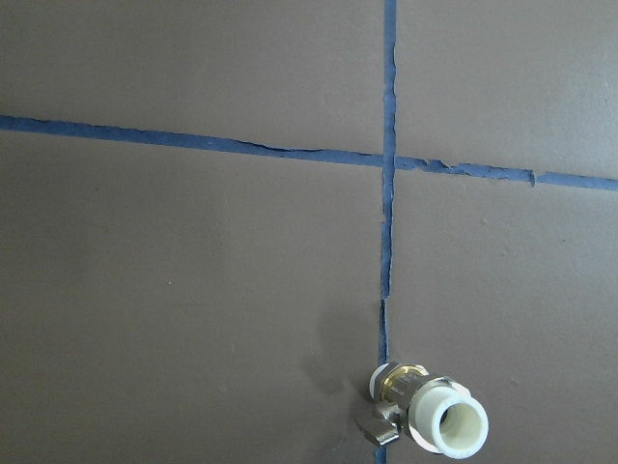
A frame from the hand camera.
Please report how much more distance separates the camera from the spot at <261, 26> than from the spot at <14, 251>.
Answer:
2.0 in
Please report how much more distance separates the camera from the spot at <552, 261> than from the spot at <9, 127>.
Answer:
2.9 in
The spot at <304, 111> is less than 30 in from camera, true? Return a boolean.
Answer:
True
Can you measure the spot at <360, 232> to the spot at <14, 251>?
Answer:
9.2 in
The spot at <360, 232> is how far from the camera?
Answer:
13.3 in
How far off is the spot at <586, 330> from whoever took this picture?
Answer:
14.5 in
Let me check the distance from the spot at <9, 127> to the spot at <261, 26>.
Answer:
7.4 in
